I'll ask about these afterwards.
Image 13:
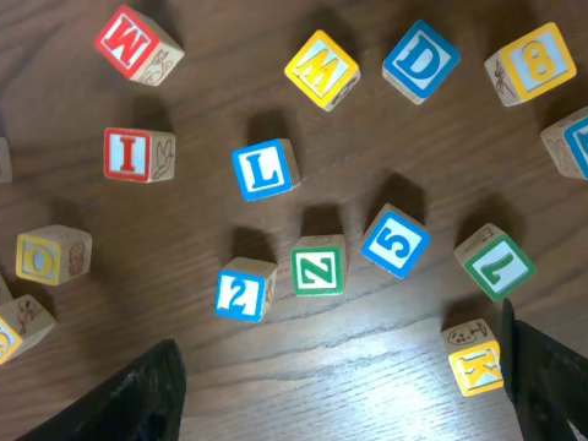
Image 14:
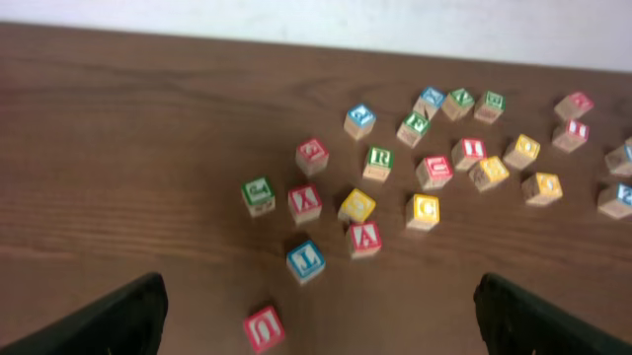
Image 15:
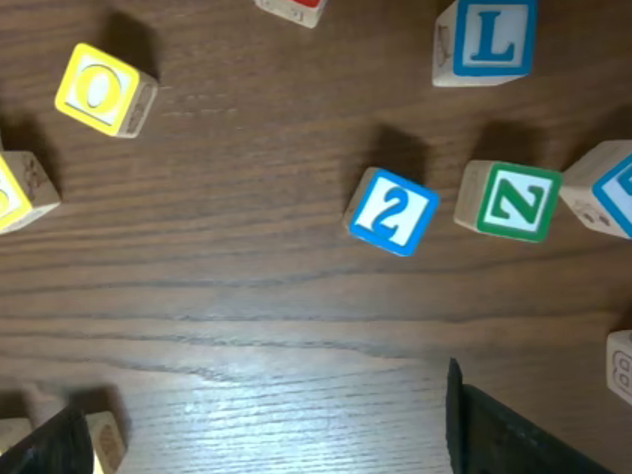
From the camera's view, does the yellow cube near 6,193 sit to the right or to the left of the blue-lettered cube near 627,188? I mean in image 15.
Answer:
Left
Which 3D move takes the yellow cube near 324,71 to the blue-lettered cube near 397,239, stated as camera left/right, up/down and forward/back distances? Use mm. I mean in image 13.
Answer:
Right by 41 mm / down by 91 mm / forward by 12 mm
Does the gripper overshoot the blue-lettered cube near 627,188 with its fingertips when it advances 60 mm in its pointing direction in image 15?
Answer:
No
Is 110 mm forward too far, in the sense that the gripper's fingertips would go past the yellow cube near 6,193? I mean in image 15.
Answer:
No
